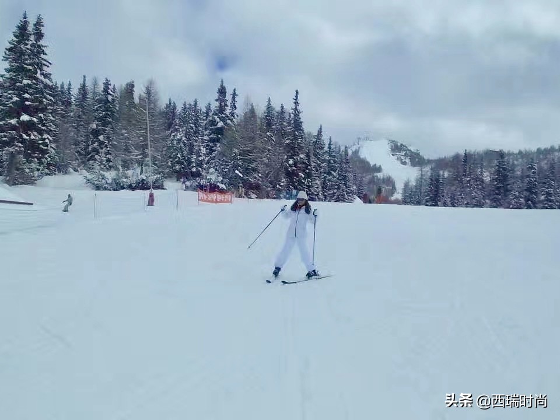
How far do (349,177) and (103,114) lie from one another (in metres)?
41.1

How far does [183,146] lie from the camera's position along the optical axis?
54.0 meters

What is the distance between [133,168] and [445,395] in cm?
4620

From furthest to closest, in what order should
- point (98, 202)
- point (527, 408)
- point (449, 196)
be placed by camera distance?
point (449, 196)
point (98, 202)
point (527, 408)

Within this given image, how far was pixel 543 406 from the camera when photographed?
3301mm

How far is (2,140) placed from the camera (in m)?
29.9

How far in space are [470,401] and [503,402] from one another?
12.2 inches

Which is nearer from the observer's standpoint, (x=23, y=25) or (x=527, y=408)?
(x=527, y=408)

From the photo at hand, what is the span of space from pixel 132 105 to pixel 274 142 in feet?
74.7

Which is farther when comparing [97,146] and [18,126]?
[97,146]

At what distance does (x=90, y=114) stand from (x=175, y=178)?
66.6 ft

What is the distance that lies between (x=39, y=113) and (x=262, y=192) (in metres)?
25.2

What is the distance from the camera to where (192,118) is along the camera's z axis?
63.6m

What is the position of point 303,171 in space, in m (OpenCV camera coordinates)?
(3.22, -5.34, 48.88)

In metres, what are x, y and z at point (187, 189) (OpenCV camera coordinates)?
(-13.18, -2.95, 49.91)

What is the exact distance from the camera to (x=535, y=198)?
47.9 metres

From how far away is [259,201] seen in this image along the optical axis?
29.2 meters

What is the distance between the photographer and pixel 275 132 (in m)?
52.1

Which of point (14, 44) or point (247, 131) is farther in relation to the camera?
point (247, 131)

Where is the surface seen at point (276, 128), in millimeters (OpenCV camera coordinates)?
(-492, -12579, 53719)

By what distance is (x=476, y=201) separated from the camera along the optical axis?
56.5 metres

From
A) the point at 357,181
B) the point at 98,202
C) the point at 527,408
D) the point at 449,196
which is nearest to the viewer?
the point at 527,408

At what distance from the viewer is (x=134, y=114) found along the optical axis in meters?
49.8
